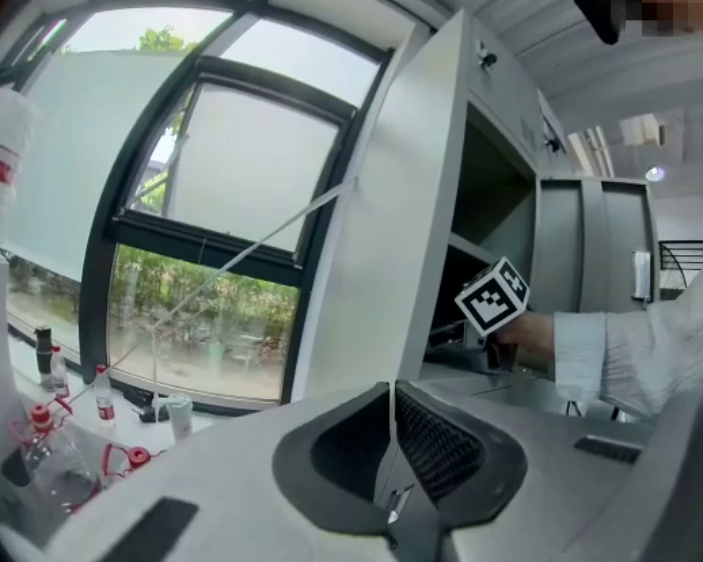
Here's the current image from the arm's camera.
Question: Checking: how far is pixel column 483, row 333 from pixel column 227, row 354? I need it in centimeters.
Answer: 100 cm

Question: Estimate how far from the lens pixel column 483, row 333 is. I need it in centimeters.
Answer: 22 cm

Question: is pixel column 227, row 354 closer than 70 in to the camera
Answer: Yes

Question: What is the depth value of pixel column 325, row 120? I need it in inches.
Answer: 36 in

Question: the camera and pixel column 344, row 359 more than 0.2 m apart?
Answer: Yes

